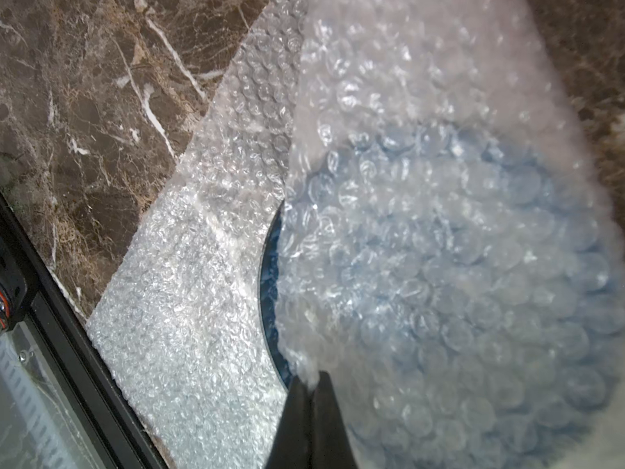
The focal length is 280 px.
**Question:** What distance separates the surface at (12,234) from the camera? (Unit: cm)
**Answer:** 27.2 centimeters.

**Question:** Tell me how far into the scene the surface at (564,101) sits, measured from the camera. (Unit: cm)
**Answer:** 11.7 centimeters.

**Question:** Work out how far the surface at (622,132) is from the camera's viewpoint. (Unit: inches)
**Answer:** 4.7 inches.

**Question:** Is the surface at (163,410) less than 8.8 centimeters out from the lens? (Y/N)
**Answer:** N.

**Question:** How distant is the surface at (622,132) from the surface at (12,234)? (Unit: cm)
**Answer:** 46.2 centimeters.

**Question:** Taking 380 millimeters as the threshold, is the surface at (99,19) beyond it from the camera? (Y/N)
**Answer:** N.

